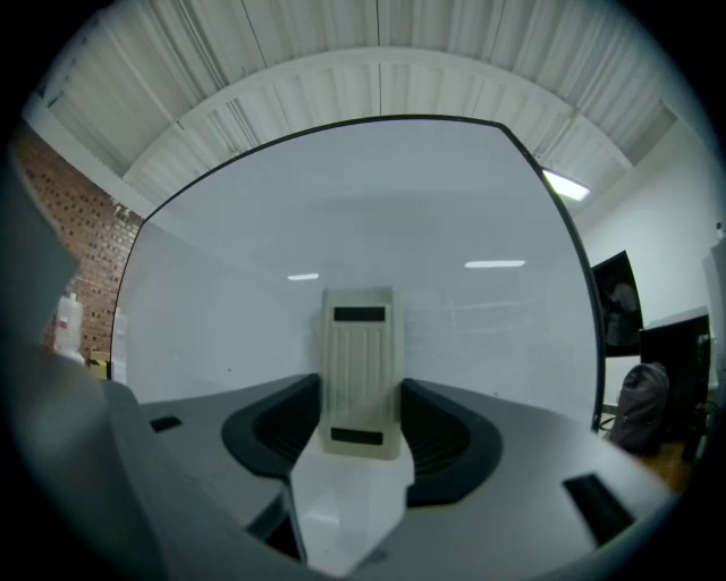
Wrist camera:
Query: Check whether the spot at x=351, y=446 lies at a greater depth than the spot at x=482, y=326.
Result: no
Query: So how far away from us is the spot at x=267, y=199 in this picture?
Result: 8.4 inches
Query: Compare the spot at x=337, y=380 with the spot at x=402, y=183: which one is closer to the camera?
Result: the spot at x=337, y=380
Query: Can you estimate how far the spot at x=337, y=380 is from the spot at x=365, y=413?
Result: 1.0 inches
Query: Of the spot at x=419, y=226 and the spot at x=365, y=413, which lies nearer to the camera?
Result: the spot at x=365, y=413
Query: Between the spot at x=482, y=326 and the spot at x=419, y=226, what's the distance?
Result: 4.3 inches
